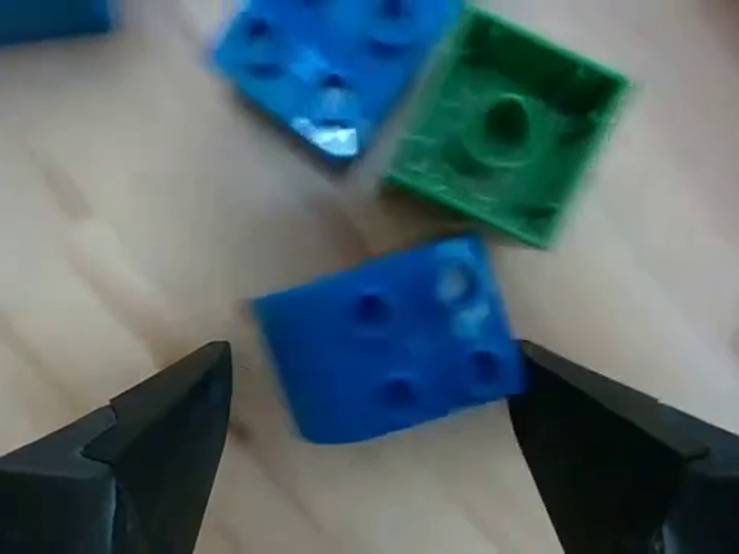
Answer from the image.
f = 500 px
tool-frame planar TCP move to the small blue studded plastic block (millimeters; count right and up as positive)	2, 13
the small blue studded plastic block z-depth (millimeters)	86
